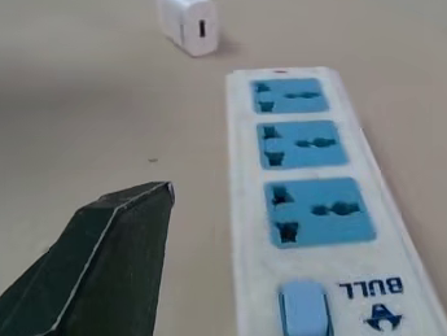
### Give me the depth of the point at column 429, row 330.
Around 132 millimetres

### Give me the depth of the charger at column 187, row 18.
Around 349 millimetres

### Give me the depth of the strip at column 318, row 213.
Around 177 millimetres

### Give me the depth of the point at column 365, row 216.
Around 169 millimetres

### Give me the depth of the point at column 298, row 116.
Around 228 millimetres

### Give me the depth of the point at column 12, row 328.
Around 62 millimetres

